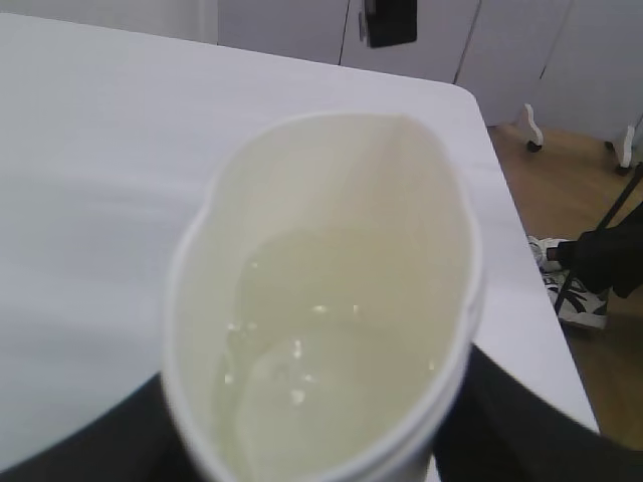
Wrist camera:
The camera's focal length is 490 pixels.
If I'm looking through this camera, how far away is the spot at pixel (x=2, y=305)?
(1) 0.7 feet
(2) 0.3 feet
(3) 0.5 feet
1
Depth of the spot at pixel (x=525, y=196) from the viewer?
(1) 1.6 feet
(2) 0.8 feet
(3) 6.2 feet
(4) 3.2 feet
3
Q: distance between the spot at pixel (x=125, y=331) and the spot at pixel (x=525, y=196)?
(1) 3.8 feet
(2) 6.2 feet
2
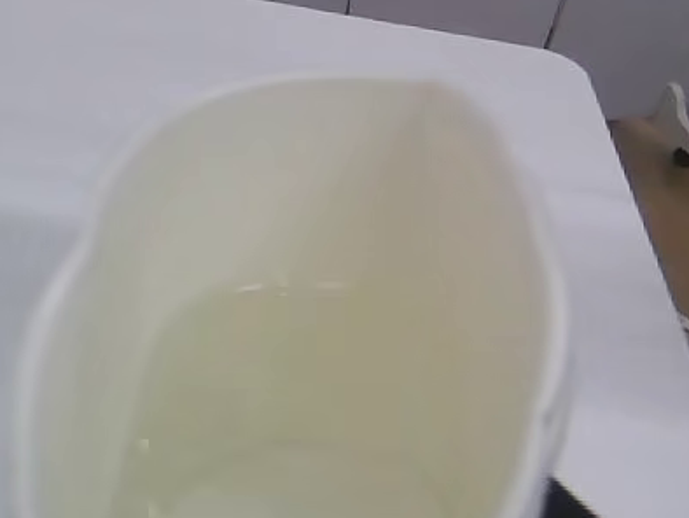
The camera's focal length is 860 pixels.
If I'm looking through this camera, how far away is the spot at pixel (x=649, y=447)?
(1) 1.3 feet
(2) 0.9 feet
2
Depth of the spot at pixel (x=681, y=58) from the viewer?
(1) 6.9 feet
(2) 3.9 feet
1
Q: distance between the spot at pixel (x=551, y=137) and the spot at pixel (x=312, y=34)?
(1) 0.8 feet
(2) 0.5 feet
2
